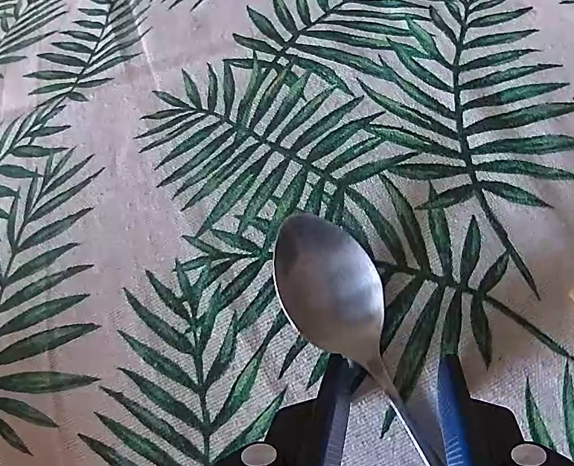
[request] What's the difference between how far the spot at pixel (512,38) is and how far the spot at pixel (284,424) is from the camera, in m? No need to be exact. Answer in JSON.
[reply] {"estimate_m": 0.08}
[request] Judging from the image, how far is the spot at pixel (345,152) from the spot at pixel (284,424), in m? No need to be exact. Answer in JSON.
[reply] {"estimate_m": 0.10}
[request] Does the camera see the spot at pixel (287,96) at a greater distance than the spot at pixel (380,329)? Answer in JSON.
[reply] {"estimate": true}
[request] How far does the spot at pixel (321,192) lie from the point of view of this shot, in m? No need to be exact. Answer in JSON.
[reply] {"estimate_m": 0.16}
